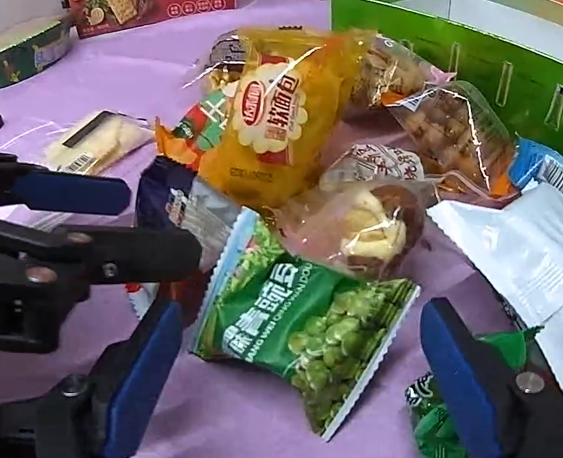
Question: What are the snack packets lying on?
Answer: The snack packets are lying on a light purple cloth.

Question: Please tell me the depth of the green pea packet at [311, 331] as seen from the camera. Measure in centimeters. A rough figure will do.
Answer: 12 cm

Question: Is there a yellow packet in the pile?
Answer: Yes, there is a yellow packet in the pile.

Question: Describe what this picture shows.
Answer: Black and blue gripper fingers reach toward a pile of packaged snacks on a light purple cloth, with boxes in the background.

